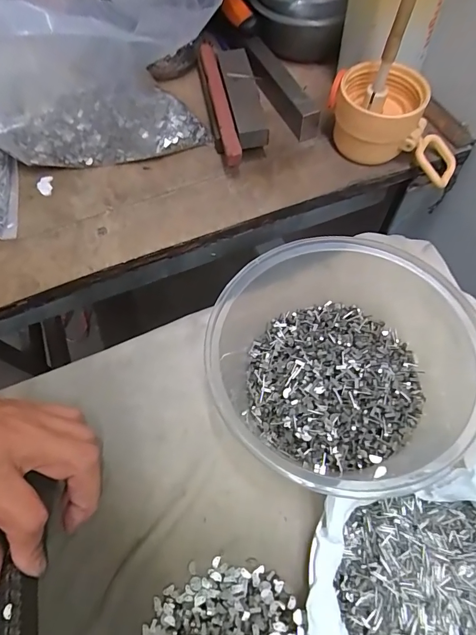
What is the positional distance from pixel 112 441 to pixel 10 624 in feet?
0.324

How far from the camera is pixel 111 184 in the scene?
32.9cm

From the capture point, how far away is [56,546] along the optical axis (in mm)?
230

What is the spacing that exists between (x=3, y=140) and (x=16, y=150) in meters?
0.014

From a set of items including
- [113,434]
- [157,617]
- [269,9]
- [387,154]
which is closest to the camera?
[157,617]

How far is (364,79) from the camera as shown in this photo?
12.36 inches

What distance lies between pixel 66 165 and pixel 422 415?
325mm

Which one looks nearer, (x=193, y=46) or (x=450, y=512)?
(x=450, y=512)

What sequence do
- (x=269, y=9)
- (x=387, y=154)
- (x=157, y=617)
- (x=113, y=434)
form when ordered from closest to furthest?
1. (x=157, y=617)
2. (x=113, y=434)
3. (x=387, y=154)
4. (x=269, y=9)

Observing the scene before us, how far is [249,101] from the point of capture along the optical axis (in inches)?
13.41

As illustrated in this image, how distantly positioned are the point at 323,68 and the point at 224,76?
11.2 cm

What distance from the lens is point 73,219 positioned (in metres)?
0.313

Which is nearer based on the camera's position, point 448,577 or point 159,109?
point 448,577

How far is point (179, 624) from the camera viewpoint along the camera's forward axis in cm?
20.8

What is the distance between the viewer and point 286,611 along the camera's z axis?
8.23 inches

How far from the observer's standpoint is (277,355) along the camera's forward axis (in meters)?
0.259

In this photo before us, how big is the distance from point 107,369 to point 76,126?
207mm

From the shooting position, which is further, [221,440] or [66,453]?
[221,440]

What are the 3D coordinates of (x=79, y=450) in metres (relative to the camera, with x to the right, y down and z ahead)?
(-0.086, 0.072, 0.217)

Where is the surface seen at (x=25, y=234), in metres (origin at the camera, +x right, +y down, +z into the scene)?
(-0.163, -0.064, 0.308)

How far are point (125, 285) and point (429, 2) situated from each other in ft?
0.984

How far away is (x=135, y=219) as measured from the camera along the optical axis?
0.311 meters

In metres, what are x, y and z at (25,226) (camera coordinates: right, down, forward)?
(-0.165, -0.071, 0.312)
